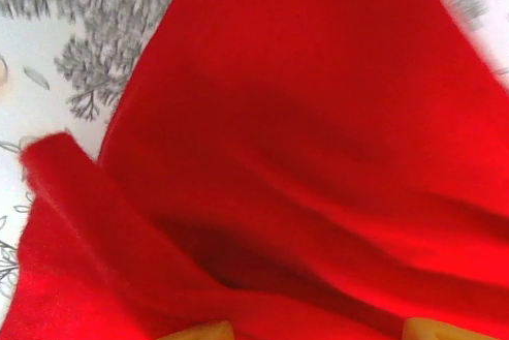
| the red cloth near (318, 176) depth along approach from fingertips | 0.05 m |
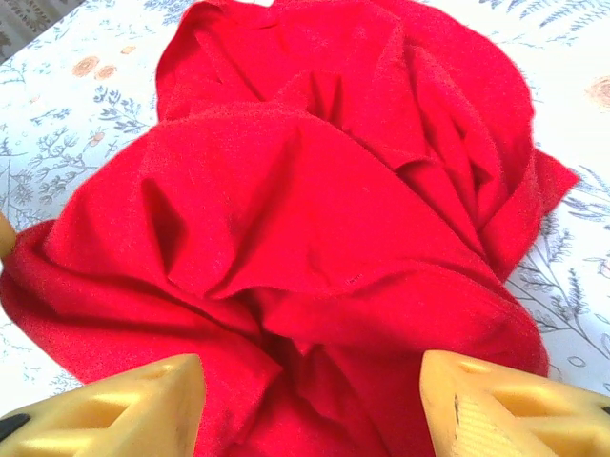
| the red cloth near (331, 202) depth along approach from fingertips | 0.07 m |
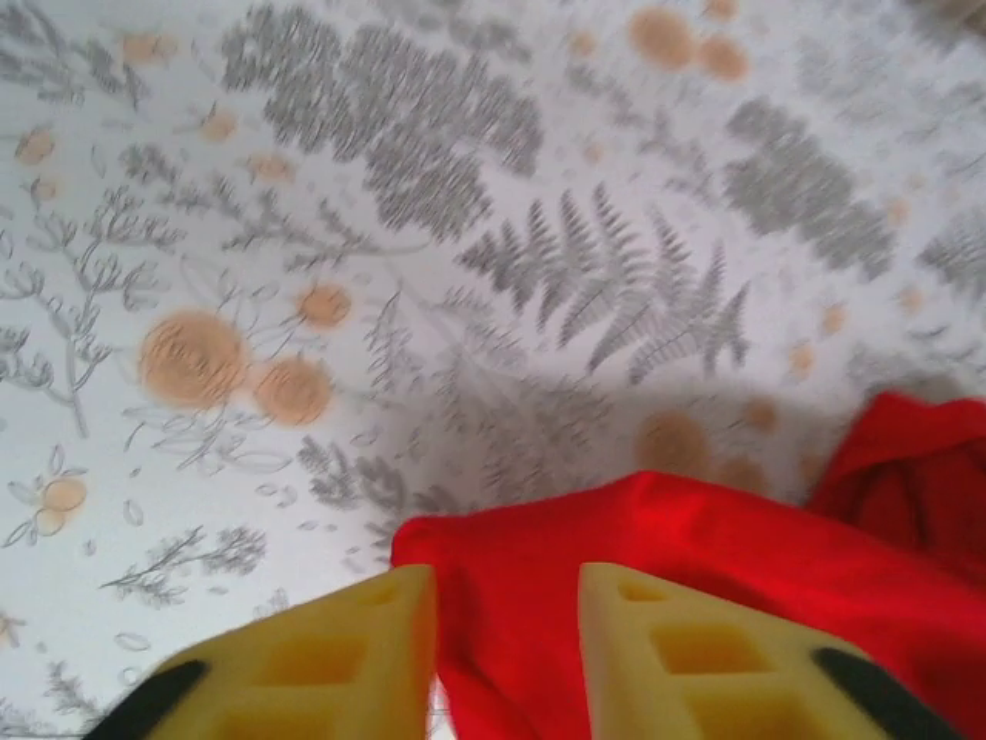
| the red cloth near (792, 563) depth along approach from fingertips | 0.09 m |
